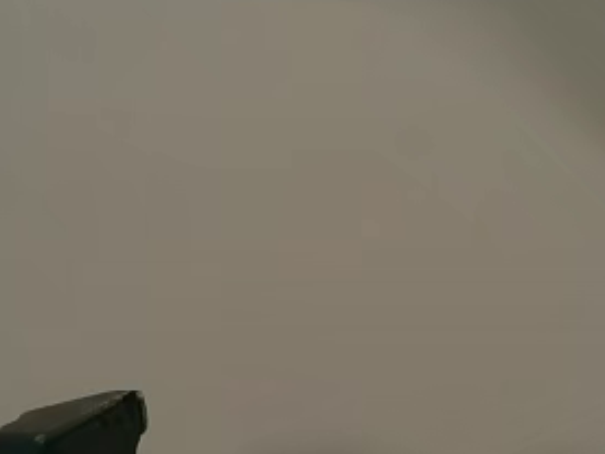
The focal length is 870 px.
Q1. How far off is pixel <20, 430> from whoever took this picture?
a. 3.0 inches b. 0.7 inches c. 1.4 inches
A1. a

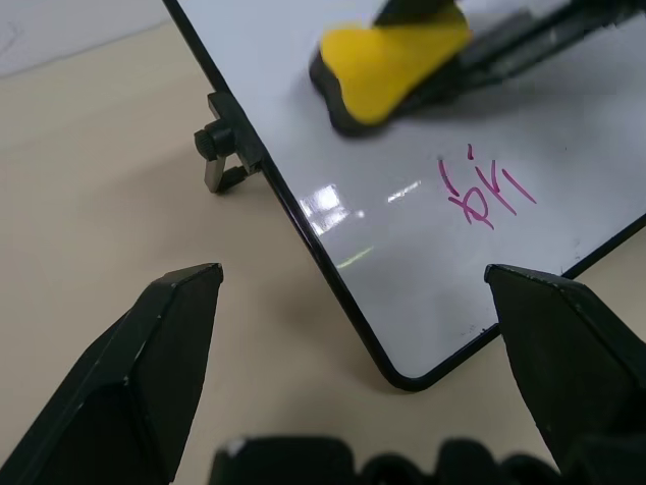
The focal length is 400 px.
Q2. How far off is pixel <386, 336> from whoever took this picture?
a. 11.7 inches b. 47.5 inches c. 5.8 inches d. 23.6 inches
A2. c

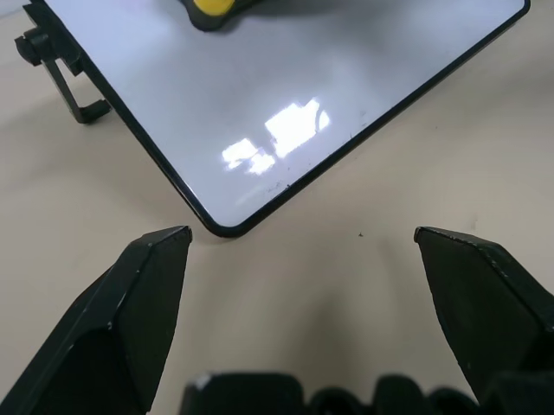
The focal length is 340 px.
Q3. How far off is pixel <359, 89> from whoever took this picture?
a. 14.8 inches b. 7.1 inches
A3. b

